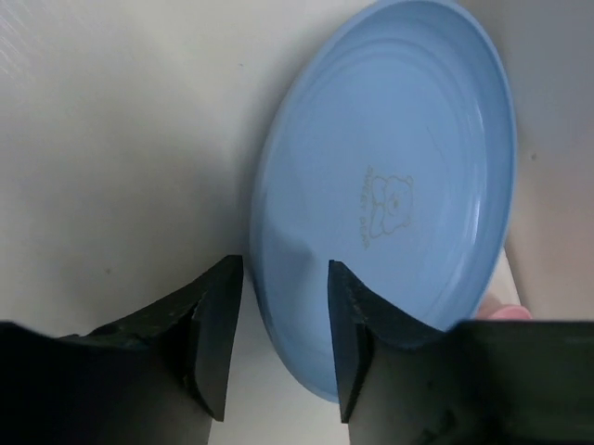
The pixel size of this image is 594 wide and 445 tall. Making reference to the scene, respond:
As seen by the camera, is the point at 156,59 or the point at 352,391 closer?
the point at 352,391

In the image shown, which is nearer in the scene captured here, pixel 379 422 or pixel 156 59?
pixel 379 422

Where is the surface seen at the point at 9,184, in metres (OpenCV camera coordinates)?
(-0.082, -0.012, 0.102)

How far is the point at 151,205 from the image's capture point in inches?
5.02

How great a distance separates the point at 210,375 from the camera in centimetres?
9.6

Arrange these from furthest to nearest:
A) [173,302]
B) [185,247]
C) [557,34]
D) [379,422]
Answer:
[557,34] → [185,247] → [173,302] → [379,422]

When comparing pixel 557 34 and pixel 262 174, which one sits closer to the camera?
pixel 262 174

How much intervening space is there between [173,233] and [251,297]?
46 millimetres

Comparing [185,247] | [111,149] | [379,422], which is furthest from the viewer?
[185,247]

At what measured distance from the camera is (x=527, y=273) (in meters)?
0.328

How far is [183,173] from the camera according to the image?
13.2 cm

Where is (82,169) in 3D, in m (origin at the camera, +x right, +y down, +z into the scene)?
(-0.067, -0.018, 0.112)

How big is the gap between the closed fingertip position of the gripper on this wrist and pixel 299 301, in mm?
27

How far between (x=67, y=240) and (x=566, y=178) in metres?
0.273

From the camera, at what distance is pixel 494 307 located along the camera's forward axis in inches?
13.09

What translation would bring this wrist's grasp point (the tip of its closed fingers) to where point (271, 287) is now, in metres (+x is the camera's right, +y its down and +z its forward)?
(-0.005, 0.009, 0.004)

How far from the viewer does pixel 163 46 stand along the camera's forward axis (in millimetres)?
121

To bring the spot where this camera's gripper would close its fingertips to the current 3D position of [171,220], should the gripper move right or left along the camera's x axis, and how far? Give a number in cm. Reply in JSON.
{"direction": "left", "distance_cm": 4.0}

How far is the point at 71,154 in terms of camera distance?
0.361 feet

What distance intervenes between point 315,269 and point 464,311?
0.440ft

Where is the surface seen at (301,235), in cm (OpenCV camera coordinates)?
(0.2, 0.4, 16.2)

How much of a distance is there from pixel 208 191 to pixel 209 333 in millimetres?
63

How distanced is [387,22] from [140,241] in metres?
0.137

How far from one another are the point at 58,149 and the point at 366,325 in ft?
0.332

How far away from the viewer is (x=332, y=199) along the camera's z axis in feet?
0.565

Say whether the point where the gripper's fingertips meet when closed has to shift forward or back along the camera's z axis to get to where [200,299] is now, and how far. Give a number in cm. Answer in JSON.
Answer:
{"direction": "back", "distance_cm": 5.4}

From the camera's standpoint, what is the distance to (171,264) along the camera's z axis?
5.36 inches
